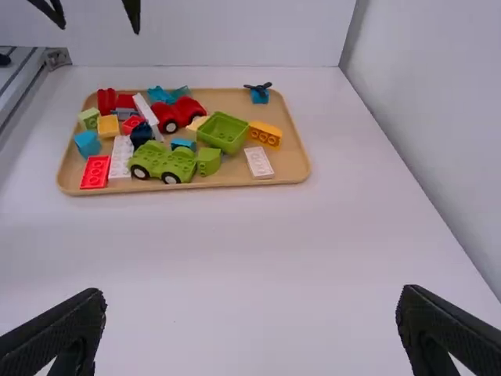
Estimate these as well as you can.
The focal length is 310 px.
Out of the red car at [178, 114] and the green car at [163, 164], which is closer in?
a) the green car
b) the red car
a

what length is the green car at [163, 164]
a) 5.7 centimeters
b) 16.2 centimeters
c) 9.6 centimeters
c

